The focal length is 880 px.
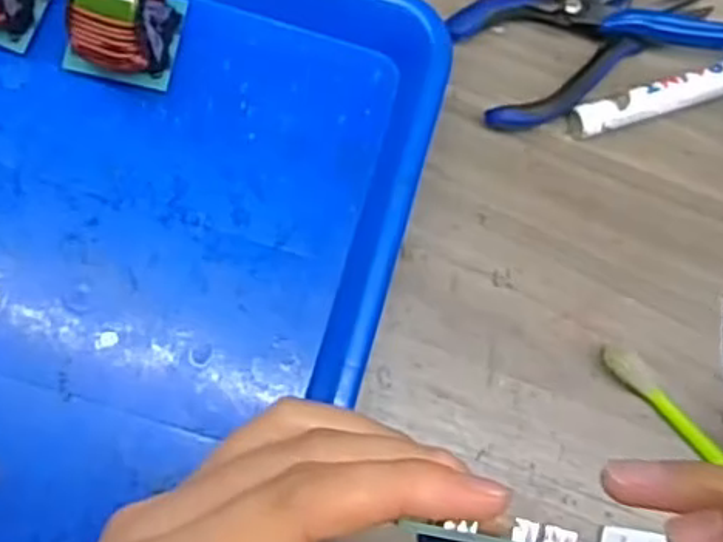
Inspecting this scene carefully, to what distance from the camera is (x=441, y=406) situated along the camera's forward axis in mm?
388

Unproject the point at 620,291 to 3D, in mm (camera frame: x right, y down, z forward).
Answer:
(117, 11, 407)

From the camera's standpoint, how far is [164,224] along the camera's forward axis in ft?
1.282

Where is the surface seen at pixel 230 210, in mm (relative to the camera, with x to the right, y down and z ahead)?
(-59, -25, 395)

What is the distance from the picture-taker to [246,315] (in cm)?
38.5

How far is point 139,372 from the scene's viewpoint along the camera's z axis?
374 millimetres

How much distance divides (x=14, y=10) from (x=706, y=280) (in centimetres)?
33.1

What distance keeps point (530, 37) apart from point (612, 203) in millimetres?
91

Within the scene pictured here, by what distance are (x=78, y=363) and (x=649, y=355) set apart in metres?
0.253

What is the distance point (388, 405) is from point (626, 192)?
0.150m

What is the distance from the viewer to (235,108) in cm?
40.7

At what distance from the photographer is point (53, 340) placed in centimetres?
37.3

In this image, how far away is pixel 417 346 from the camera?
394mm

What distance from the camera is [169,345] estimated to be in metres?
0.379

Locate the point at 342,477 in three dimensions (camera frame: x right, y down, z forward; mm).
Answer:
(-4, 41, 171)

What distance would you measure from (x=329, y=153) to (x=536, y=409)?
0.484 feet

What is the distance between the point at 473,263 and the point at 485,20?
0.113 m

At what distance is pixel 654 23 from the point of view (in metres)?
0.429
